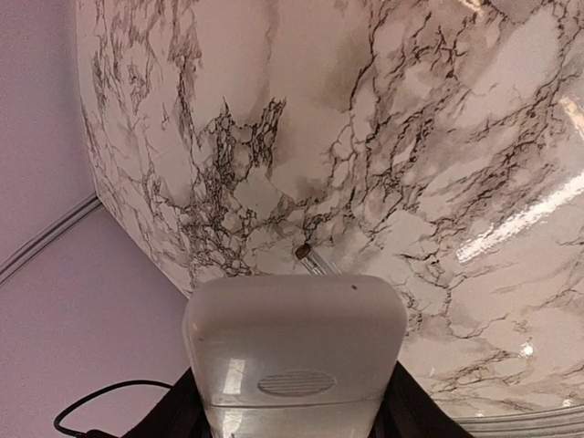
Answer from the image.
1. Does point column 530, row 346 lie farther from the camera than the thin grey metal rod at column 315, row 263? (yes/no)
No.
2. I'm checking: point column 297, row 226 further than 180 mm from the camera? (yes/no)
Yes.
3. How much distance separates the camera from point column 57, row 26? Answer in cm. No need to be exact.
I'd estimate 29 cm.
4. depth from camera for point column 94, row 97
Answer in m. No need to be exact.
0.37 m from the camera.
